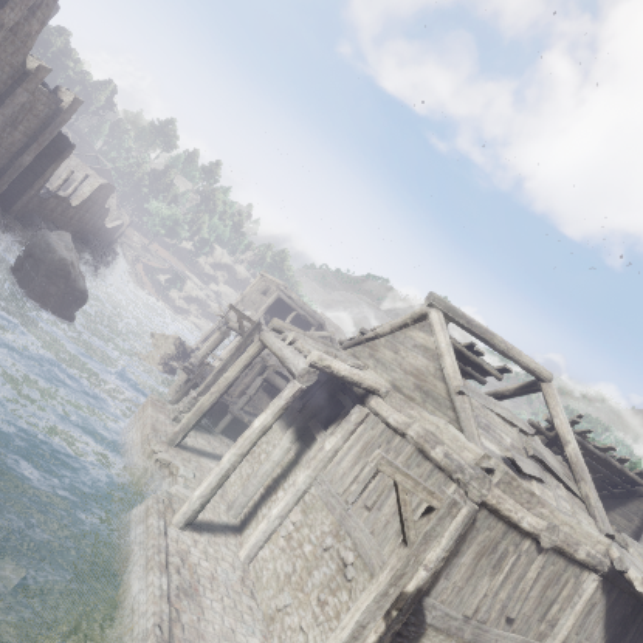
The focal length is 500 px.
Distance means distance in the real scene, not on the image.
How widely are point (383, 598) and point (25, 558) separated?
756 cm

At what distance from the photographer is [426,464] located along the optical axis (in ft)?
34.2

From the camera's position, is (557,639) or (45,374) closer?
(557,639)

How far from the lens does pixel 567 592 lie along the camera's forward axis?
10.7 metres

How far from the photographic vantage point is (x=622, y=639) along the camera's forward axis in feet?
37.9

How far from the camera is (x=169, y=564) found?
10886mm

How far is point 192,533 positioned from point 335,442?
4.12 meters

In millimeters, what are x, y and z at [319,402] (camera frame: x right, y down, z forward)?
(55, 2496, 15178)

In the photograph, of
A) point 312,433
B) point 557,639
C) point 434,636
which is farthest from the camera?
point 312,433

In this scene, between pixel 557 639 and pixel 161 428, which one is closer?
pixel 557 639

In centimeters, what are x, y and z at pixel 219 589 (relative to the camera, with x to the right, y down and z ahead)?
(-218, 597, 1120)

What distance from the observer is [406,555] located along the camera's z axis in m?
6.49

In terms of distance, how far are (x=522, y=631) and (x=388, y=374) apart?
23.0 feet

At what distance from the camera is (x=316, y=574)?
11.0m

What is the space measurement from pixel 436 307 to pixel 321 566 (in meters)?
7.08

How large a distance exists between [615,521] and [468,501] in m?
15.2

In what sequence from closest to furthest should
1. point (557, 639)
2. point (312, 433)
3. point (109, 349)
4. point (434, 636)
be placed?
point (434, 636)
point (557, 639)
point (312, 433)
point (109, 349)

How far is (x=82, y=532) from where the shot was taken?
39.8 ft

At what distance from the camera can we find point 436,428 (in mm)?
10856

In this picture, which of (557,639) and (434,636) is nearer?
(434,636)

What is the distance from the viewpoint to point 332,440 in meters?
13.3

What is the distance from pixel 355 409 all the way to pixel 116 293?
44098 millimetres

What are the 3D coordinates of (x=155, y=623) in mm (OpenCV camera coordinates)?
(-2790, 5250, 8863)
